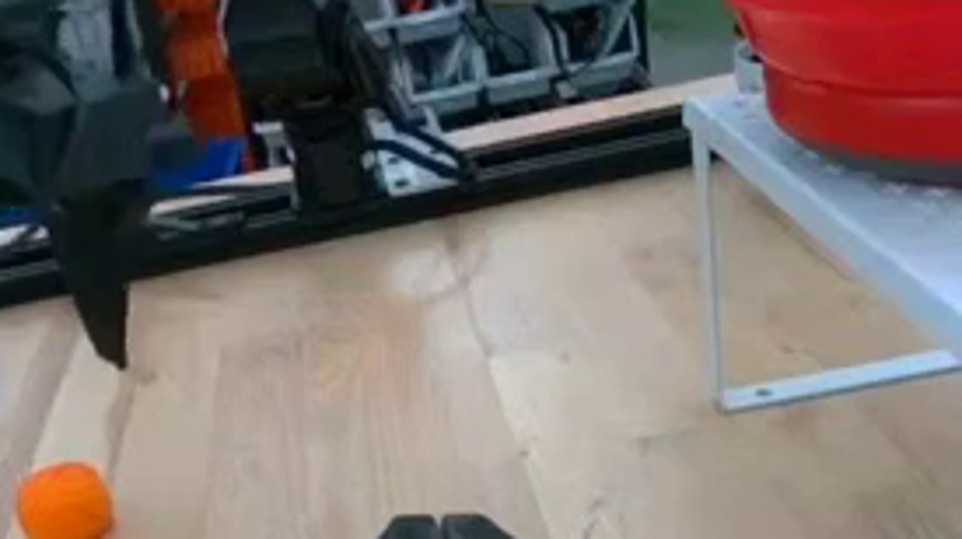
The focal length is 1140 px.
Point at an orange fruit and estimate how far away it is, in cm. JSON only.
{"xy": [61, 509], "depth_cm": 48.6}
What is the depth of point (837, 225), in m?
0.31
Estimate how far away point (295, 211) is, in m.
0.77
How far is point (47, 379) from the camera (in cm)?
65.7
